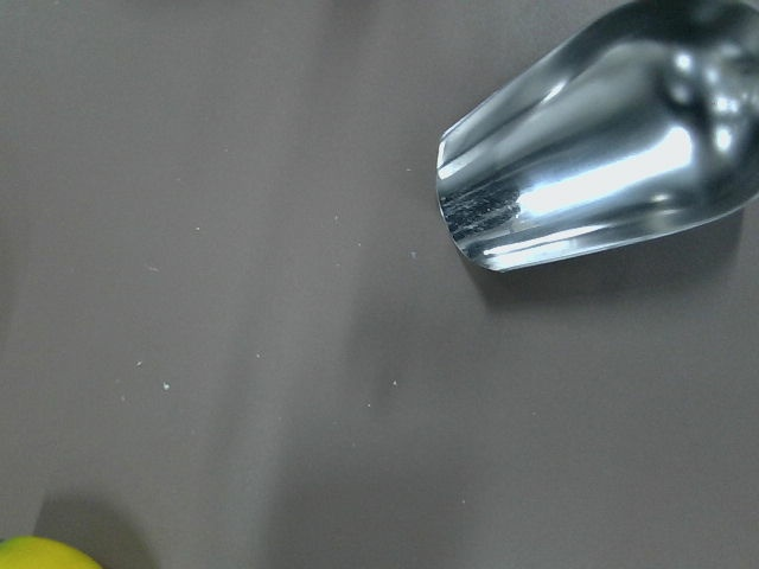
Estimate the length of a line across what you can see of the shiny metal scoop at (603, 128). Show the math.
Actual size ≈ 9.6 cm
Opposite edges: (581, 31), (630, 243)
Apparent size = √((630 - 581)² + (243 - 31)²) = 218 px
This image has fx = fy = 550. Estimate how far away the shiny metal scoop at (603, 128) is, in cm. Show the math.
Distance = focal length · actual size / apparent size = 550 · 9.6 / 218 = 24.2 cm
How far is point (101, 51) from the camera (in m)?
0.316
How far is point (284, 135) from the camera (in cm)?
29.0
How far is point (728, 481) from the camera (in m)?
0.236
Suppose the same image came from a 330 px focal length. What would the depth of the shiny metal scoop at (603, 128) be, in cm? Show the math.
Distance = focal length · actual size / apparent size = 330 · 9.6 / 218 = 14.5 cm
